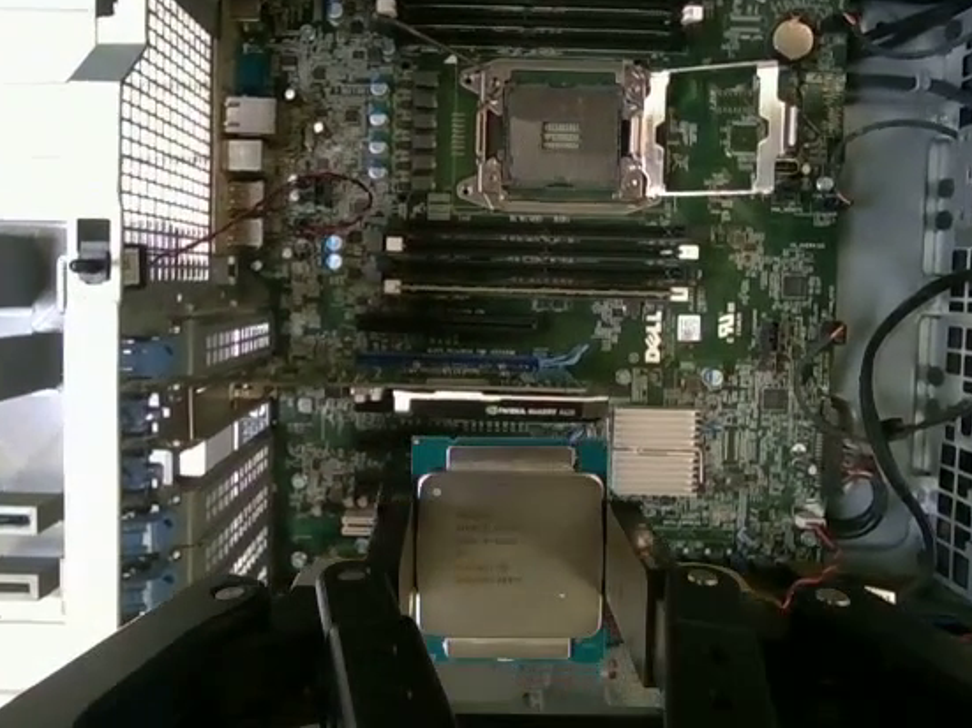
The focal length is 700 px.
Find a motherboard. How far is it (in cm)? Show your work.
Pixel: (535, 203)
Edges: (235, 268), (835, 268)
Size in the image = 835 − 235 = 600 px
Actual size ≈ 30.3 cm
Depth = focal length × actual size / size in the image = 700 × 30.3 / 600 = 35.4 cm
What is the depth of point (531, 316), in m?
0.355
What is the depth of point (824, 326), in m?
0.357
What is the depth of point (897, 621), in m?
0.098
